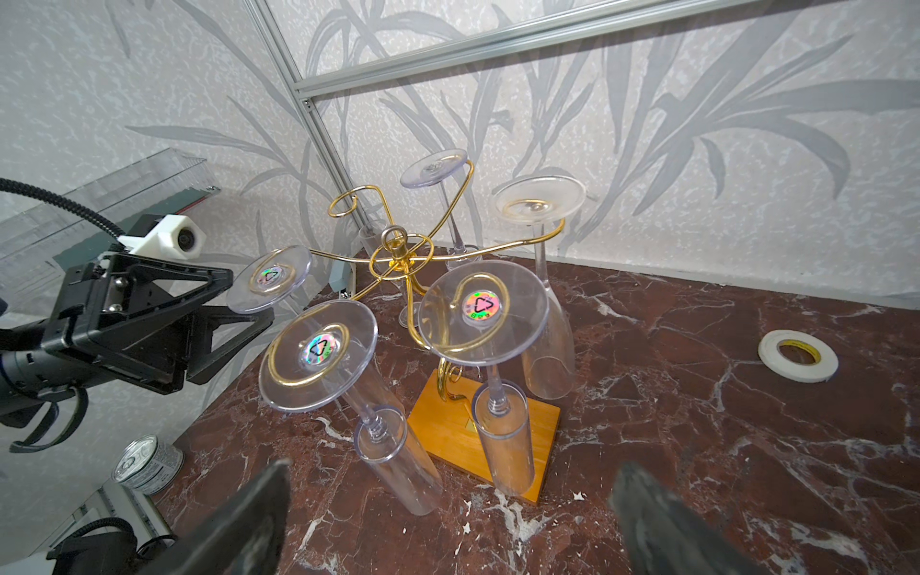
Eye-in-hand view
To pick up the can at (144,465), how wide is it across?
a: 63 mm
b: 95 mm
c: 41 mm
Answer: b
The can at (144,465) — depth?
a: 538 mm
b: 1057 mm
Answer: a
